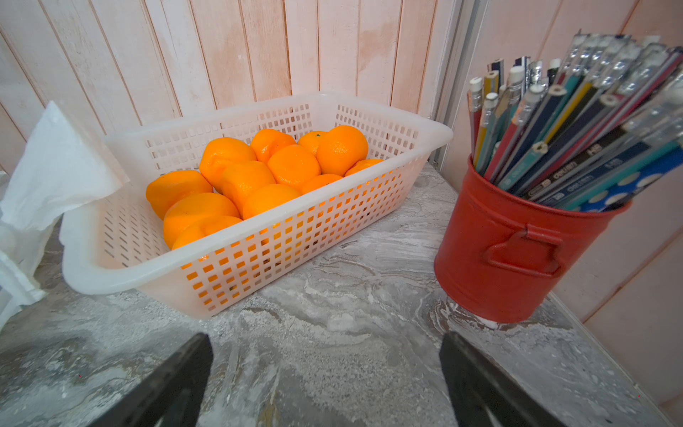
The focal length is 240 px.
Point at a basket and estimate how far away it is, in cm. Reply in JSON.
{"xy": [119, 257], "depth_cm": 16.2}
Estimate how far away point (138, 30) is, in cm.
37.7
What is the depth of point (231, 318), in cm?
22.0
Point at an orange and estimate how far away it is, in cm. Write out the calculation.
Pixel: (342, 148)
Edges: (326, 133), (352, 165)
Span in the image = √((352 − 326)² + (165 − 133)²) = 41 px
Physical span ≈ 5.6 cm
Distance = focal length × physical span ÷ span in the image = 240 × 5.6 ÷ 41 = 32.8 cm
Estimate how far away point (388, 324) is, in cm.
21.1
